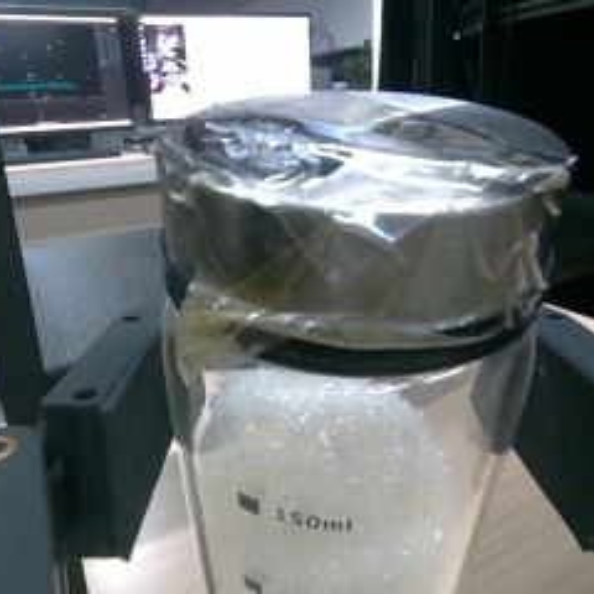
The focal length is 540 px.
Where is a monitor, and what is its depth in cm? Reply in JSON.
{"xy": [219, 58], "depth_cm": 162.4}
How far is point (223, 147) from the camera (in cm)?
6.5
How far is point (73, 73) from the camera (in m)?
1.511
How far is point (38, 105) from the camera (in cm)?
150.3
